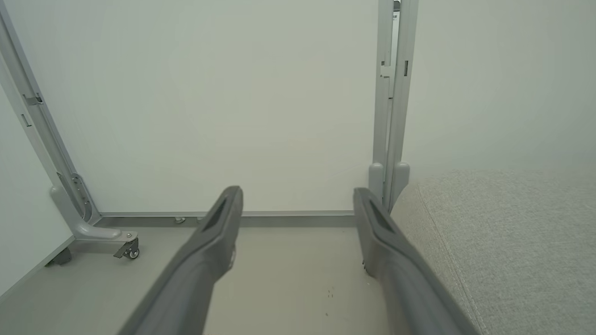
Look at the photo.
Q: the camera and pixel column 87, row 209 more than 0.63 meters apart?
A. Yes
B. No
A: A
